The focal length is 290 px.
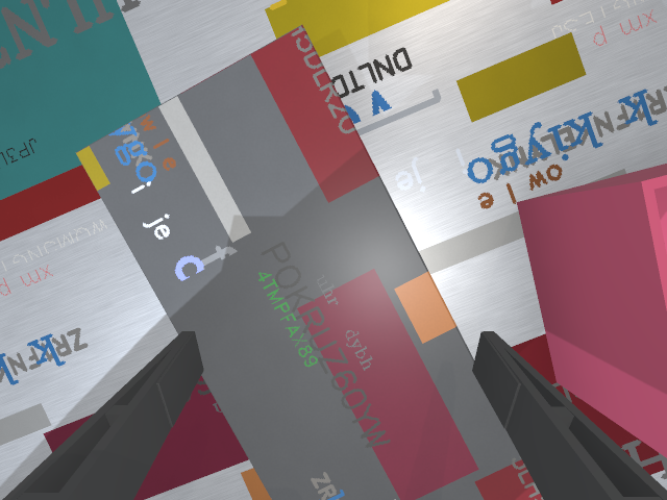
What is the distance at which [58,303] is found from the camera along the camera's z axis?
6.31 inches

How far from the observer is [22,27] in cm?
15.1

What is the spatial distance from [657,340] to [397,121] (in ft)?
0.441

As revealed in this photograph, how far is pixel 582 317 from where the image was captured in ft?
0.421

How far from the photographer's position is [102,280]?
159 mm

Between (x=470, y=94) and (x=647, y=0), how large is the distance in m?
0.098

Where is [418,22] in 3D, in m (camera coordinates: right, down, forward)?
(0.043, -0.116, 0.148)

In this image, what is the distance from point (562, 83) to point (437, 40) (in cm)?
6.8

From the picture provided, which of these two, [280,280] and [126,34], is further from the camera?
[126,34]

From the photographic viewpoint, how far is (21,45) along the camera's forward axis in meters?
0.152

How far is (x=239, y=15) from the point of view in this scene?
14.9 centimetres

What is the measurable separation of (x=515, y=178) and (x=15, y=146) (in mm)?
266

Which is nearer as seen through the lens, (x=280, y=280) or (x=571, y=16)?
(x=280, y=280)

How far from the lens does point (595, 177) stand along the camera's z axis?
152 millimetres

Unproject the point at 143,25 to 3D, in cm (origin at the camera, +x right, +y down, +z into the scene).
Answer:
(-9.8, -11.6, 15.0)

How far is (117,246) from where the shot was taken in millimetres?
158

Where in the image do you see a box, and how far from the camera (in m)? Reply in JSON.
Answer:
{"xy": [302, 289], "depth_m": 0.106}

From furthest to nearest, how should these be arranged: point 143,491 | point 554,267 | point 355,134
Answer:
1. point 143,491
2. point 554,267
3. point 355,134
